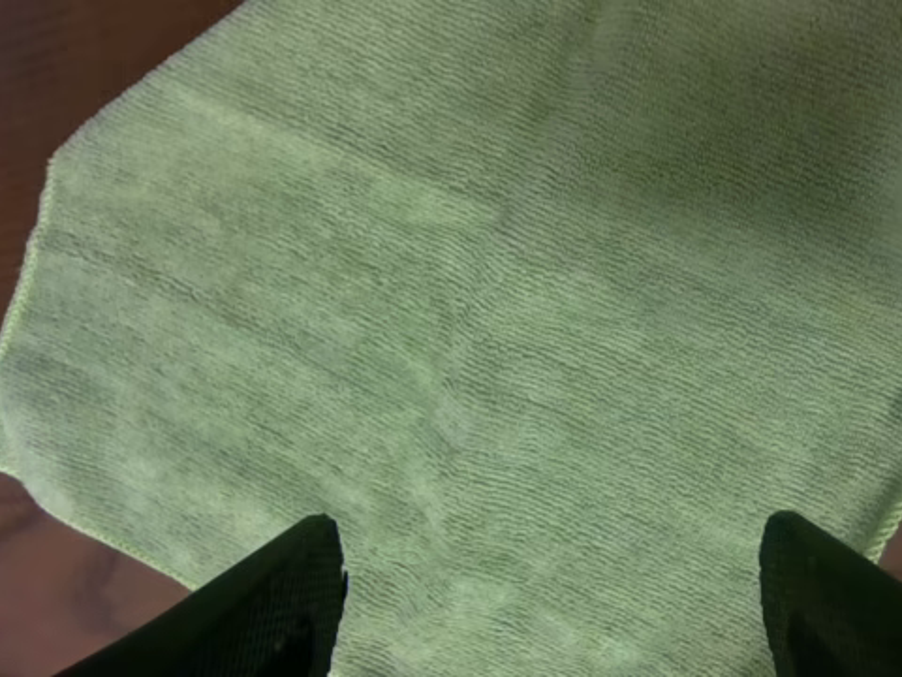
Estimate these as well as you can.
As viewed from the wrist camera, by how much is the cloth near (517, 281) above or below the gripper's line? (in m) Just the number. Positive means down. -0.007
What lateral offset separates the cloth from the gripper's fingertips? (in m) Just the number. Positive means right. -0.009
